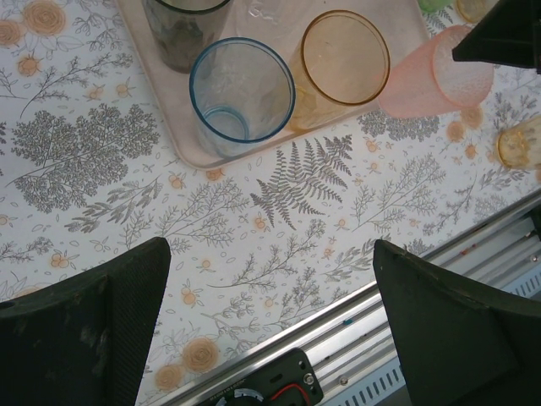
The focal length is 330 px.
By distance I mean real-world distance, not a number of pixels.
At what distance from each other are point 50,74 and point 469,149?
0.55m

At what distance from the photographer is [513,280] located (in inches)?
19.41

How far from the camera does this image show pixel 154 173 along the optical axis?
0.37 m

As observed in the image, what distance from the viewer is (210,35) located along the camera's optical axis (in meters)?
0.30

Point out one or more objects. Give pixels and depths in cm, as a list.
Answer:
- orange tumbler (342, 63): 30.3 cm
- blue tumbler (241, 93): 34.4 cm

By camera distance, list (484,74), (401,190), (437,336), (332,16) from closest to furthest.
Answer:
1. (437,336)
2. (332,16)
3. (484,74)
4. (401,190)

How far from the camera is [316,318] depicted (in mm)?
413

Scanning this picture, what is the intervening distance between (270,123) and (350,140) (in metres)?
0.17

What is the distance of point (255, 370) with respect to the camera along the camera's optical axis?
390mm

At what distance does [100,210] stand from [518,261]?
0.59 meters

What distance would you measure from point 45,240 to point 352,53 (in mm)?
358

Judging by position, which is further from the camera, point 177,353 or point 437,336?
point 177,353

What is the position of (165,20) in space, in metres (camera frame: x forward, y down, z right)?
(0.267, -0.149, -0.083)

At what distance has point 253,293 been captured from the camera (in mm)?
394

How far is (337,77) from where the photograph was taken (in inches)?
11.86

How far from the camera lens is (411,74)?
0.34 m

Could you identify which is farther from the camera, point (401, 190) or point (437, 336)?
point (401, 190)

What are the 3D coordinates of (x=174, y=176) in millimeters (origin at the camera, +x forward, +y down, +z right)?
(377, -31, -106)
